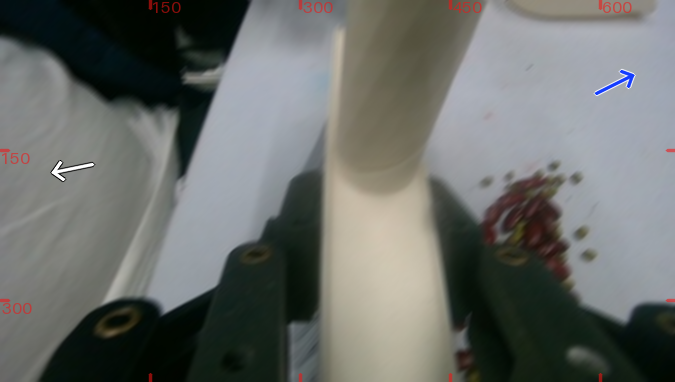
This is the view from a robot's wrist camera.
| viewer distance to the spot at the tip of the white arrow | 7.2 inches |
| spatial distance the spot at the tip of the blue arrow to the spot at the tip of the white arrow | 14.2 inches |
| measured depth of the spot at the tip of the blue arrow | 9.1 inches |
